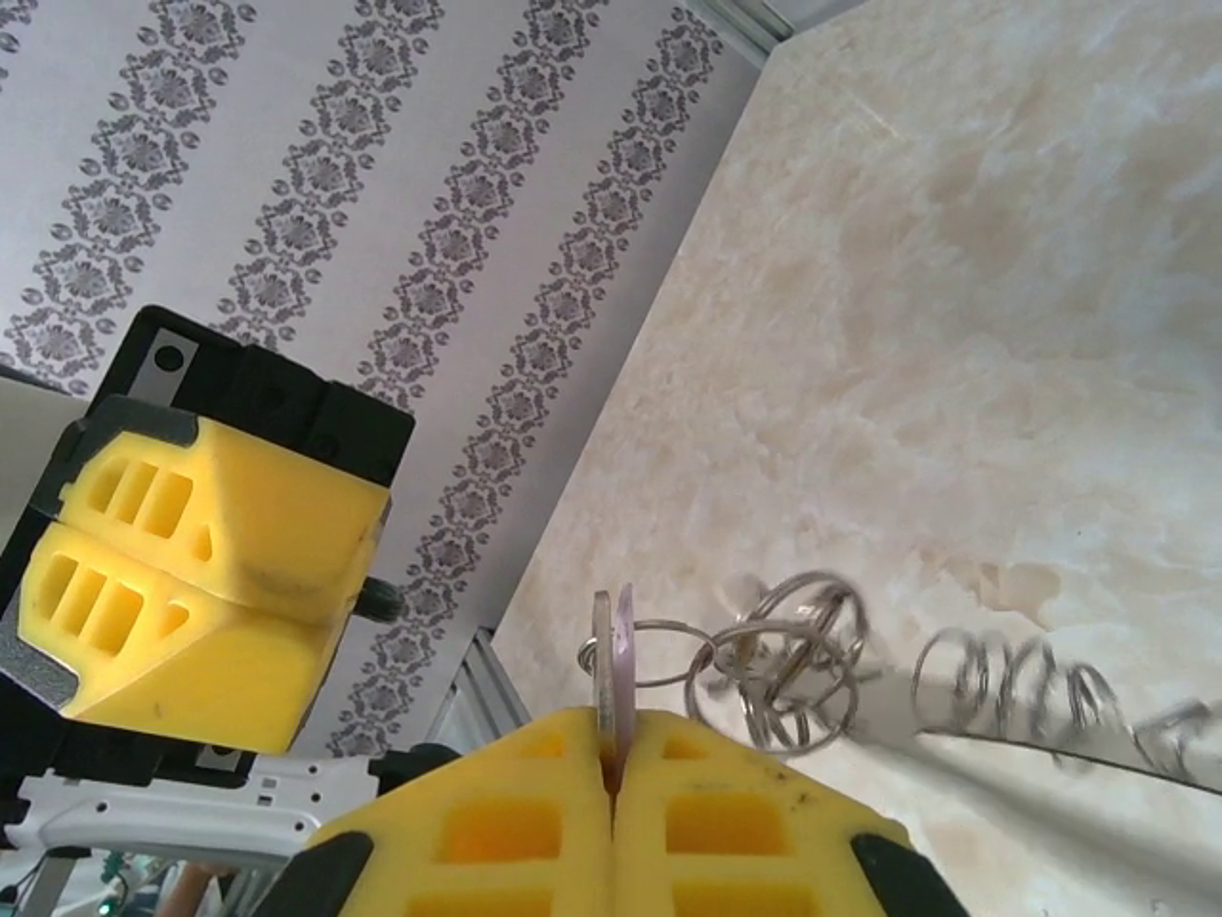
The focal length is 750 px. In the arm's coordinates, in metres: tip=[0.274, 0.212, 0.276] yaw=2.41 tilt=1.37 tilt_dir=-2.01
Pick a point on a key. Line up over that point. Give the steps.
Key: pixel (611, 660)
Spot straight below the gripper: right of the picture
Error right in the picture ≈ 0.016 m (as if seen from straight overhead; perspective puts the point's pixel left of the landing spot)
Error up in the picture ≈ 0.002 m
Picture right, in the arm's axes = (cos(yaw), sin(yaw)) = (cos(2.41), sin(2.41)) = (-0.744, 0.668)
Picture up, in the arm's axes = (-sin(yaw), cos(yaw)) = (-0.668, -0.744)
Move = error right × picture right + error up × picture up = 0.016 × (-0.744, 0.668) + 0.002 × (-0.668, -0.744) = (-0.013, 0.009) m
Target = tip + move = (0.274, 0.212) + (-0.013, 0.009) = (0.261, 0.221) m
Distance to move = √((-0.013)² + 0.009²) = 0.016 m
Already lined up (within 0.02 m)? 0.016 < 0.02, so yes
